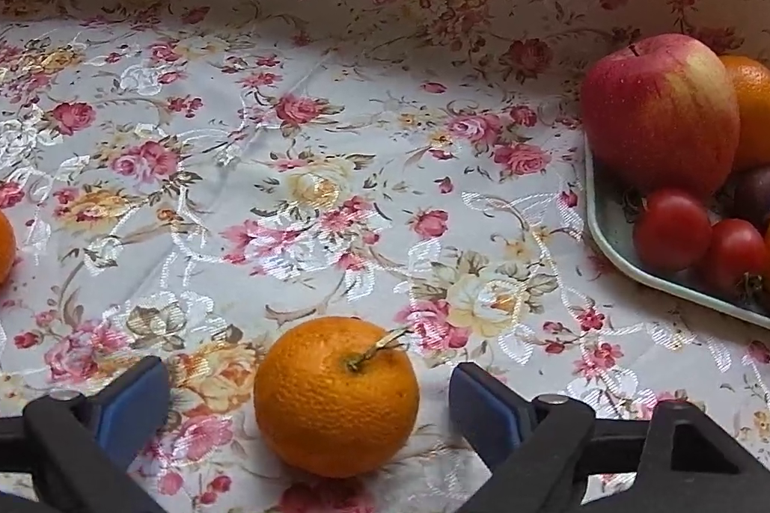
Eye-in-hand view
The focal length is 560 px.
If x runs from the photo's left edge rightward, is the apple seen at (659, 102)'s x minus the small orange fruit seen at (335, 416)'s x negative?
no
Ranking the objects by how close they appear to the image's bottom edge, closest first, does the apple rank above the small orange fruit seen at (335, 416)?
no
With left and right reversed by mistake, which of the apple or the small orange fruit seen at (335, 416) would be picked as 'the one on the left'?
the apple
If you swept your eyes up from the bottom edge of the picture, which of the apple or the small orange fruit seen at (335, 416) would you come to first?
the small orange fruit
